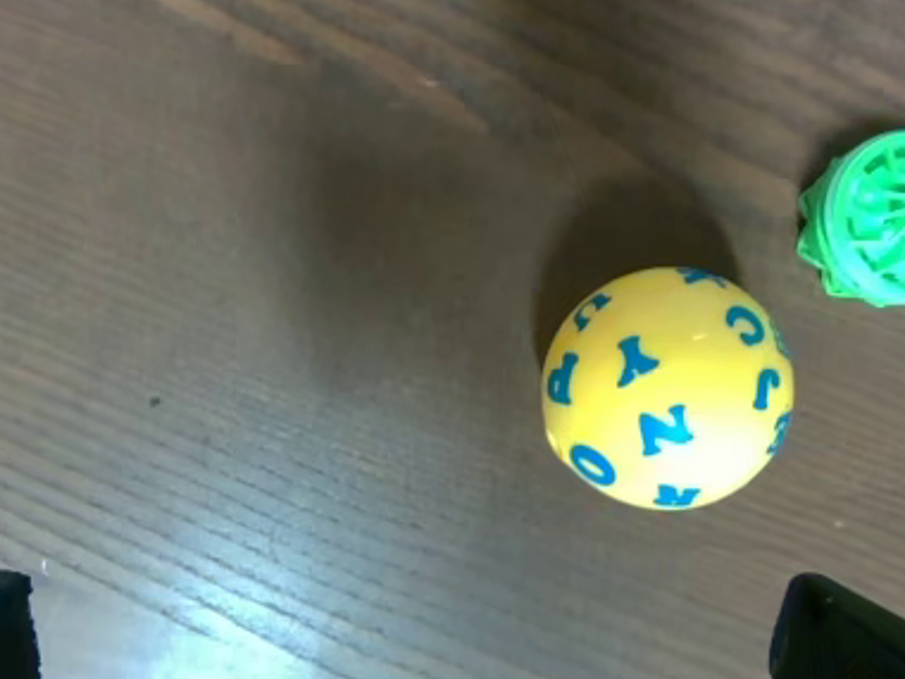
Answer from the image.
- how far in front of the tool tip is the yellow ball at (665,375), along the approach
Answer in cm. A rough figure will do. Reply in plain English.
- In the gripper's forward direction, the gap from the tips to the yellow ball at (665,375) measures 9 centimeters.
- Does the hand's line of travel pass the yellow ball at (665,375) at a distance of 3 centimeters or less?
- No.
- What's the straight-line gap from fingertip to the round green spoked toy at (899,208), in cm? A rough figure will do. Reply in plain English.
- Measured at the fingertips, my distance to the round green spoked toy at (899,208) is 21 centimeters.
